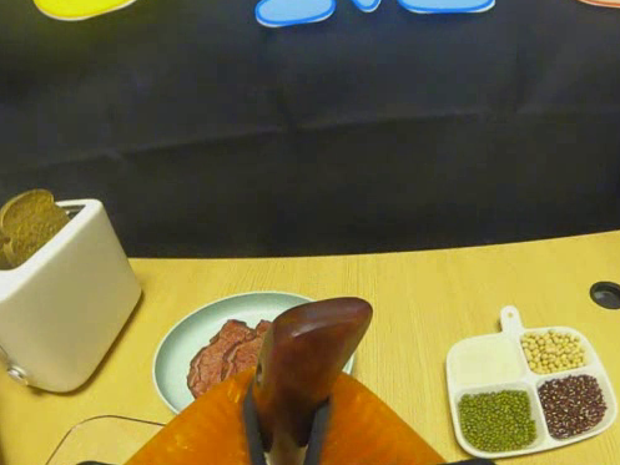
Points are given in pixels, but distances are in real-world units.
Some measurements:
Query: Distance between pixel (15, 30) and pixel (109, 357) please
Result: 61.6 cm.
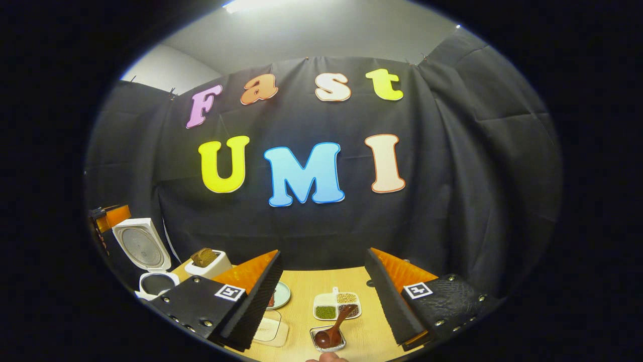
Query: Distance between pixel (219, 117) and pixel (346, 83) please
Result: 73.3 cm.
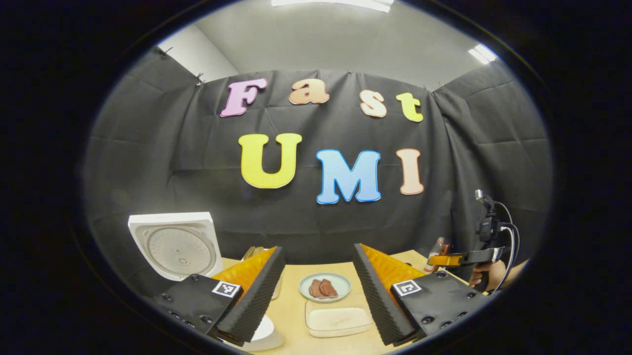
Query: Distance between pixel (434, 128) and pixel (401, 151) please
Result: 34.2 cm.
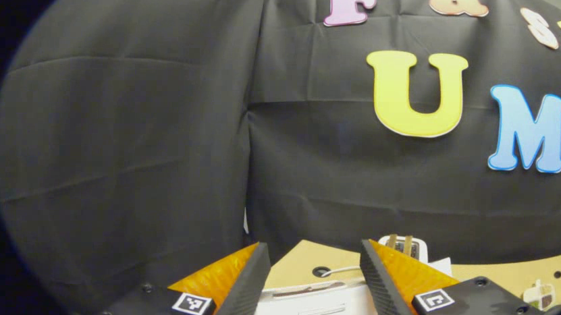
Query: Distance between pixel (334, 65) and pixel (366, 75) please
Result: 14.3 cm.
